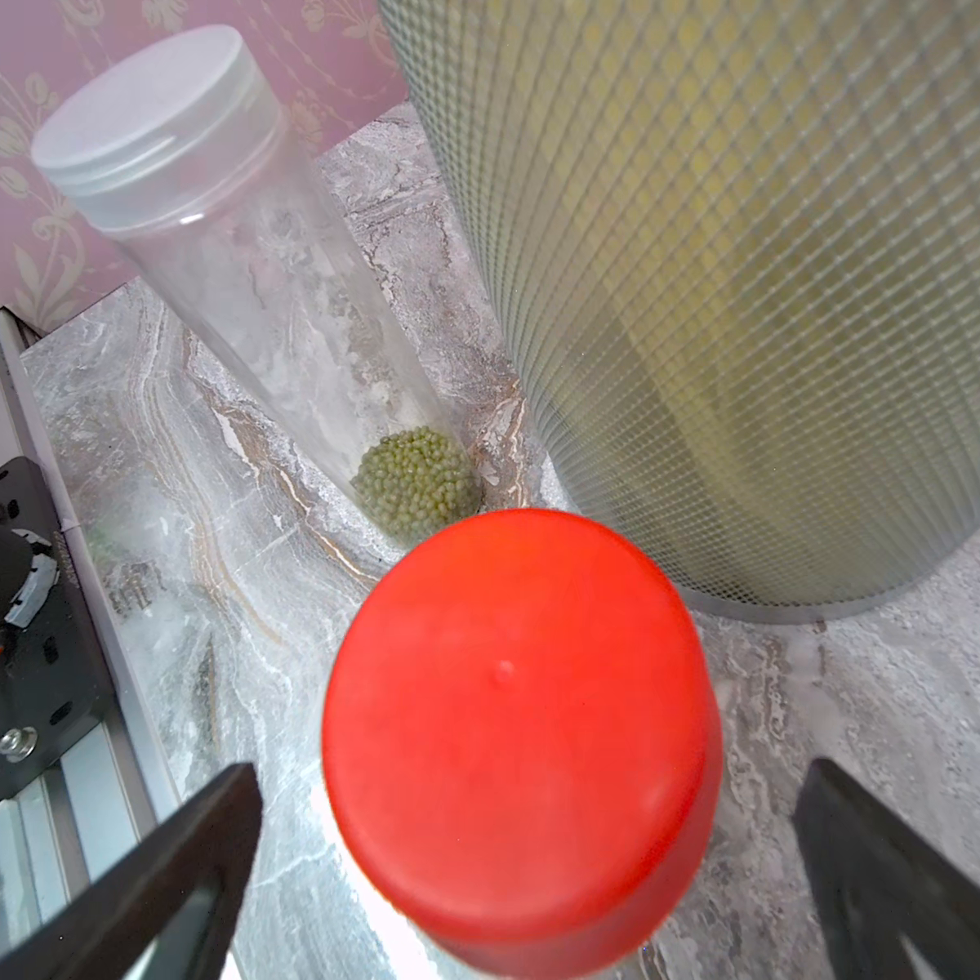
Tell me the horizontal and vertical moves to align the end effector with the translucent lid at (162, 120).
left: 8.0 cm; up: 10.0 cm
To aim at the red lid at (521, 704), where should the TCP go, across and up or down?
left: 0.1 cm; up: 2.1 cm
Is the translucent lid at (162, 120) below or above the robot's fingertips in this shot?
above
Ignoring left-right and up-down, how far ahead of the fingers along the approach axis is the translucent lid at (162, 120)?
about 7.7 cm
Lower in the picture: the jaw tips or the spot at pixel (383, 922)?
the spot at pixel (383, 922)
